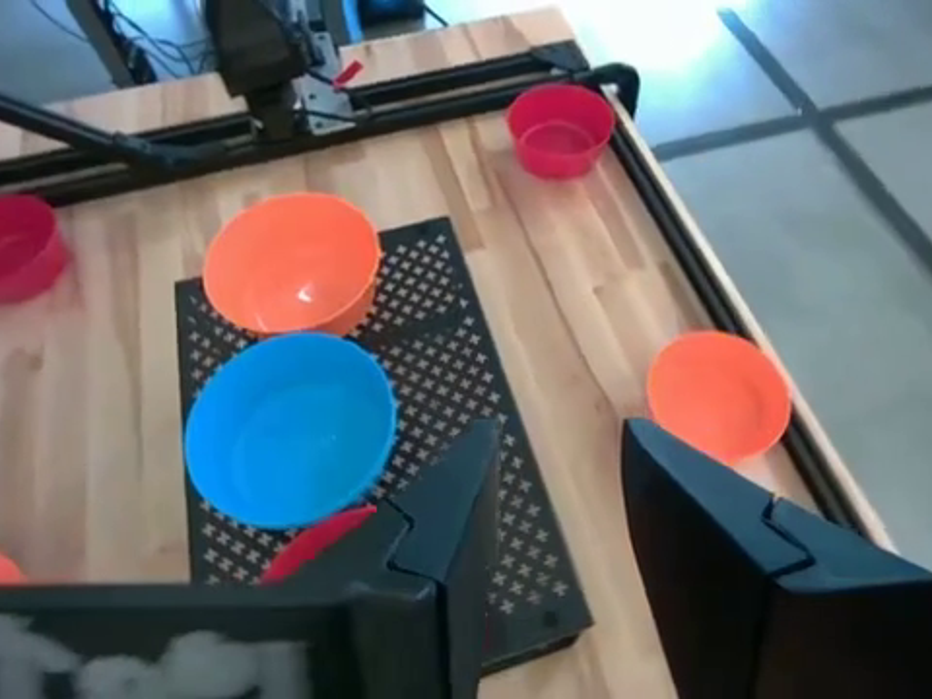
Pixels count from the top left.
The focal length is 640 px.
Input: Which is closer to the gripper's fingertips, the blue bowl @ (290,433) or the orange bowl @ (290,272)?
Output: the blue bowl
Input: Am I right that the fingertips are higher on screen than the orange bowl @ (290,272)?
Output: no
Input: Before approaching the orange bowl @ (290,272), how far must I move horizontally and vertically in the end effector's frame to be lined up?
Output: 18.1 cm left, then 6.0 cm down
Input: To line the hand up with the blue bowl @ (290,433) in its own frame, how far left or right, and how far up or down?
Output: 15.2 cm left, then 13.5 cm down
